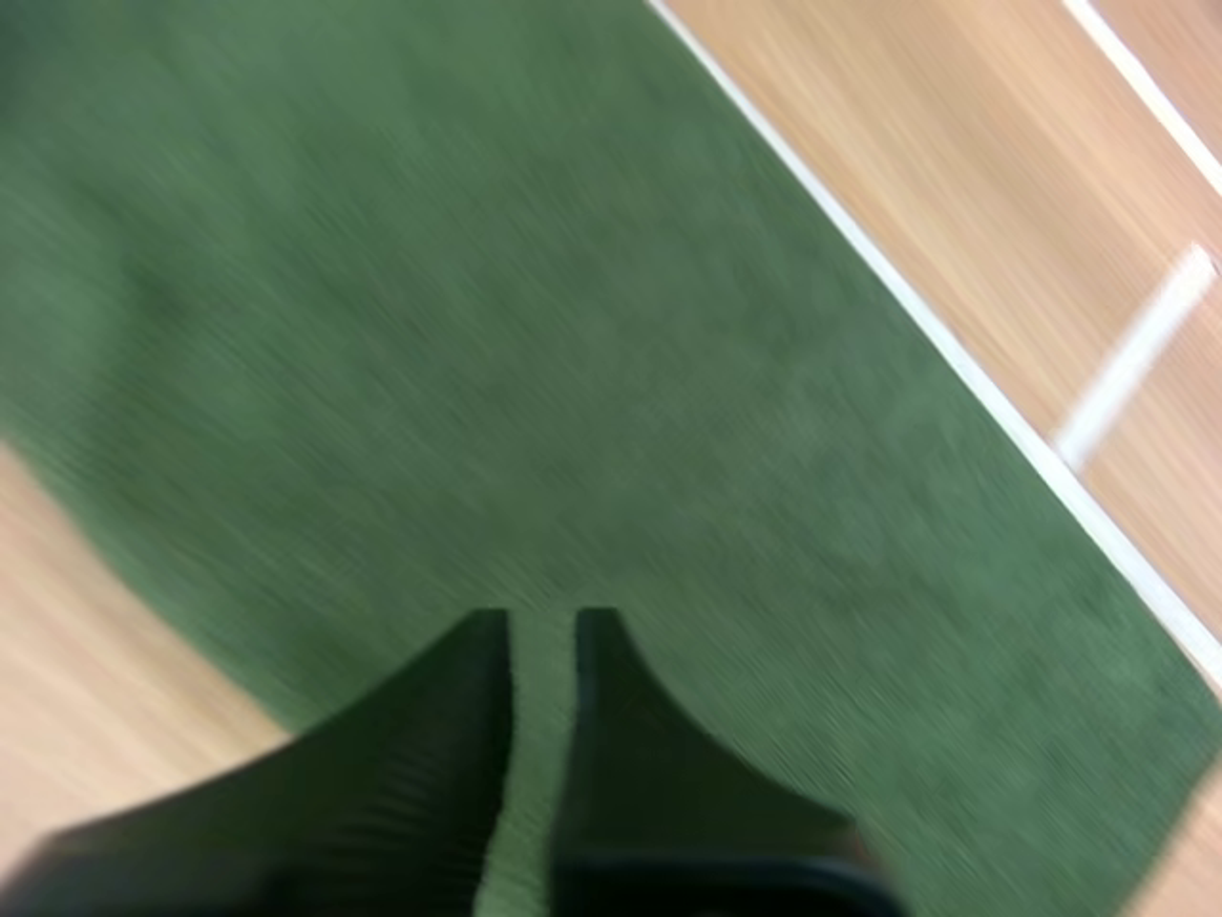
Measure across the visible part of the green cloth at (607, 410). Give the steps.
Physical size ≈ 21.0 cm
Opposite edges: (271, 711), (825, 216)
Size in the image = sqrt((825 - 271)^2 + (711 - 216)^2) = 743 px
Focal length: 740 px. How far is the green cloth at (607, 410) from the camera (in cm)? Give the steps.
Depth = focal length * physical size / size in the image = 740 * 21.0 / 743 = 20.9 cm
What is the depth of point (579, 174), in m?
0.219
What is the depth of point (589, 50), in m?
0.229
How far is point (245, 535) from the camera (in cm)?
17.4
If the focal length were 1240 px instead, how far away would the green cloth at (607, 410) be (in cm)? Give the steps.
Depth = focal length * physical size / size in the image = 1240 * 21.0 / 743 = 35.0 cm
